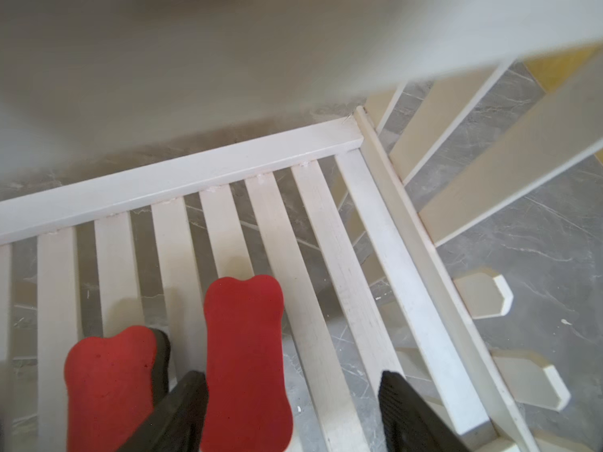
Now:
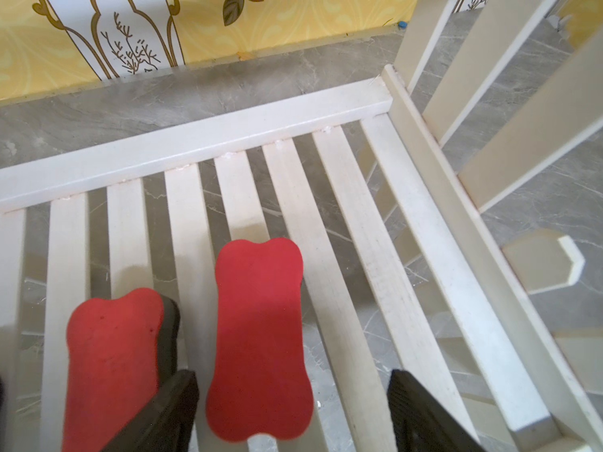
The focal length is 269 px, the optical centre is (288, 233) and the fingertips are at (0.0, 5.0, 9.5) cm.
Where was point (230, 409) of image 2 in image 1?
[219, 435]
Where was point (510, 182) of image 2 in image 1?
[461, 224]
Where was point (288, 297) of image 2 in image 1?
[270, 331]
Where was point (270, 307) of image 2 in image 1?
[255, 340]
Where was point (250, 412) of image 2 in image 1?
[237, 436]
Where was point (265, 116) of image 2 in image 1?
[247, 152]
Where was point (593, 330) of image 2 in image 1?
[520, 352]
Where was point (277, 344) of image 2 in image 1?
[261, 374]
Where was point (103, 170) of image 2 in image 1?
[91, 207]
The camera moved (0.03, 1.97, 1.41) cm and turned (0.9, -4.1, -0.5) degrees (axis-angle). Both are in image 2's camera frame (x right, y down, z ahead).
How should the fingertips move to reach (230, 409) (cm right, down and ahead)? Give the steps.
Match in image 1: (219, 435)
Lens distortion: small, but non-square pixels can throw off triangulation
Depth ≈ 9.8 cm
Right of the camera ≈ -2.1 cm
Down from the camera ≈ 6.0 cm
Offset = (right, down, depth) - fingertips = (-2.1, 6.0, 9.8) - (0.0, 5.0, 9.5) = (-2.1, 1.0, 0.3) cm
Is that point where the fingertips would close? maybe
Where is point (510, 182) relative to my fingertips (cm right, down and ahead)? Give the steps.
Match in image 1: (461, 224)
Lens distortion: small
Without the rotation = (461, 224) rotated by (-0.9, 4.1, 0.5) degrees = (490, 230)
Disparity in y = 230 - 182 = 48 px
Pixels from centre = 230 - 233 = -3 px
Depth = (focal length × move down - pixels from centre × move ahead) / disparity = (269 × 1.97 - (-3) × 1.41) / 48 = (529.93 - (-4.23)) / 48 = 534.16 / 48 = 11.1 cm
Right of the camera = (x - centre x) × depth / focal length = (510 - 288) × 11.1 / 269 = 9.2 cm
Down from the camera = (y - centre y) × depth / focal length = (182 - 233) × 11.1 / 269 = -2.1 cm
Offset = (right, down, depth) - fingertips = (9.2, -2.1, 11.1) - (0.0, 5.0, 9.5) = (9.2, -7.1, 1.6) cm
Is that point where the fingertips would close? no
